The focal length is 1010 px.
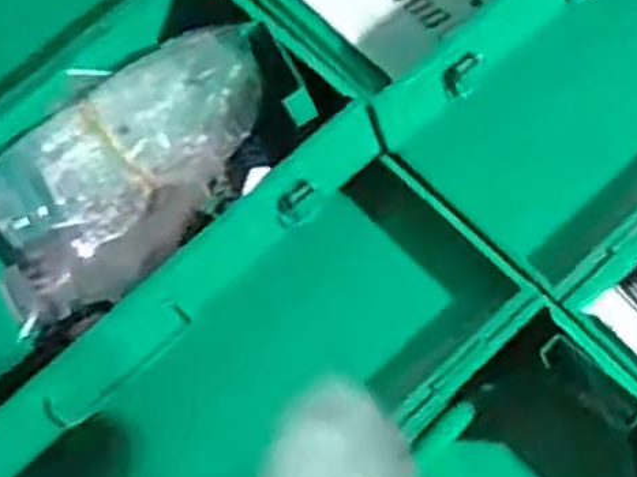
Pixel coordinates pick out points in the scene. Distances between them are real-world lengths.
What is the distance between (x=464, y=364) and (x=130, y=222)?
7.57 inches

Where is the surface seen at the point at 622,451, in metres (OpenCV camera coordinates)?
(0.158, 0.111, 0.519)

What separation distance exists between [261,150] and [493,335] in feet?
0.553

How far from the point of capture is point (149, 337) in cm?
52.0

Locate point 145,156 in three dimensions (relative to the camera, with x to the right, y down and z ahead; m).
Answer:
(-0.093, -0.045, 0.552)

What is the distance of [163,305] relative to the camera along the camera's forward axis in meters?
0.517

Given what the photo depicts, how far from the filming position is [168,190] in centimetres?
55.2

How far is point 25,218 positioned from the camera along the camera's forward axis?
543mm

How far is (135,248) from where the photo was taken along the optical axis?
1.796ft

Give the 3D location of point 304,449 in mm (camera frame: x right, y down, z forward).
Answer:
(-5, 87, 424)

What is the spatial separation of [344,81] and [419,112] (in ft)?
0.196

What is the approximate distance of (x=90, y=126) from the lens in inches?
22.43

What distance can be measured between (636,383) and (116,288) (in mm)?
272

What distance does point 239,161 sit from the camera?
22.10 inches

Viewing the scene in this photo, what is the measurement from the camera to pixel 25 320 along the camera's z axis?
1.689 feet

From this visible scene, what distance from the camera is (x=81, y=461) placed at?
2.036 ft

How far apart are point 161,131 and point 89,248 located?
74 millimetres
